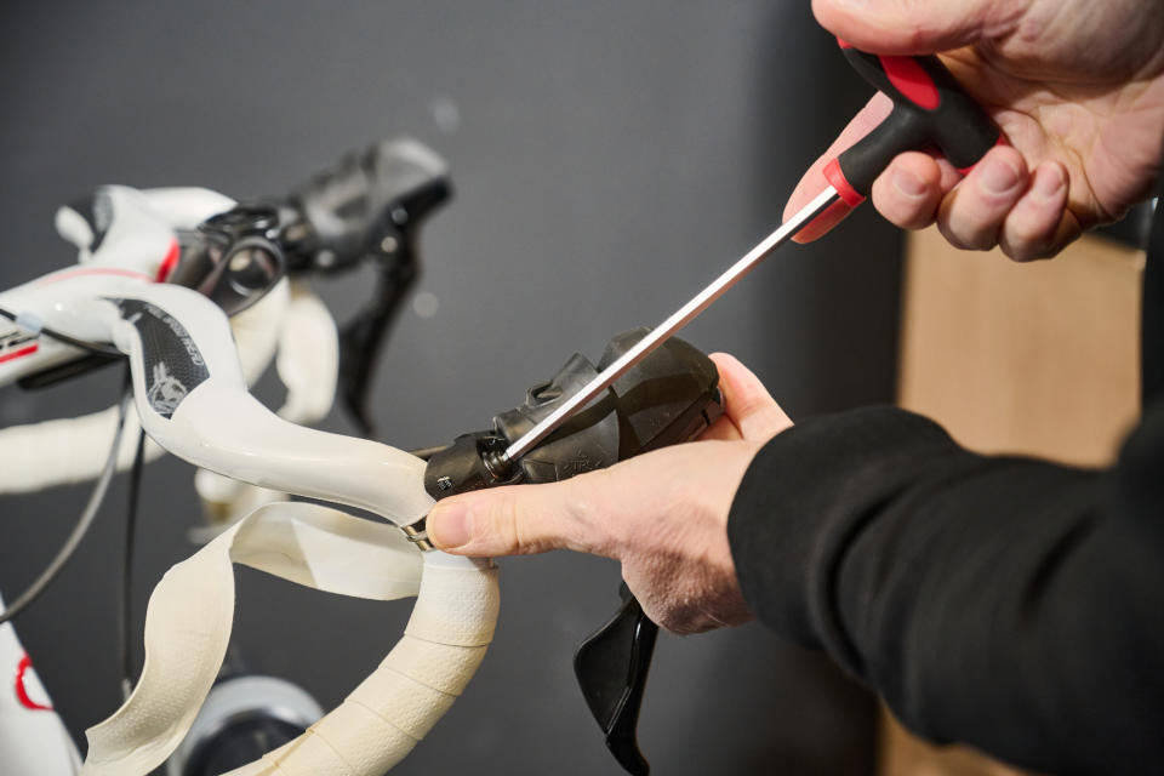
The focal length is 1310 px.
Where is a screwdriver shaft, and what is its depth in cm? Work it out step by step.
Location: (669, 327)
Edge pixels: (502, 463), (834, 192)
Size in pixels = sqrt((834 - 502)^2 + (463 - 192)^2) = 429 px
Real size ≈ 14.5 cm
Depth = focal length * real size / size in pixels = 1310 * 14.5 / 429 = 44.3 cm
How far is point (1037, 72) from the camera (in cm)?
51.9
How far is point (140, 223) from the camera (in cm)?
55.6
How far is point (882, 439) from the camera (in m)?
0.373
